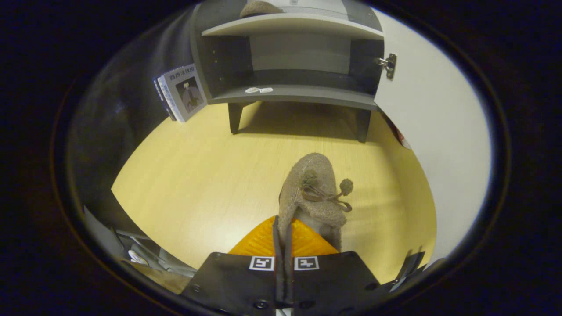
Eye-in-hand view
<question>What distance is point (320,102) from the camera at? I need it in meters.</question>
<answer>about 0.24 m</answer>
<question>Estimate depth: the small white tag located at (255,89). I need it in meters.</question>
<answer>about 0.27 m</answer>
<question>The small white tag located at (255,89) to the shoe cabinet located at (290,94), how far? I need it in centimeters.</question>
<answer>about 8 cm</answer>
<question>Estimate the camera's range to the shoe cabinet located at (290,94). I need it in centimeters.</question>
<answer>about 24 cm</answer>
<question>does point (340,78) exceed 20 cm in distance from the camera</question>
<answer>yes</answer>
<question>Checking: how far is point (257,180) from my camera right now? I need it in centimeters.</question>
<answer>about 27 cm</answer>
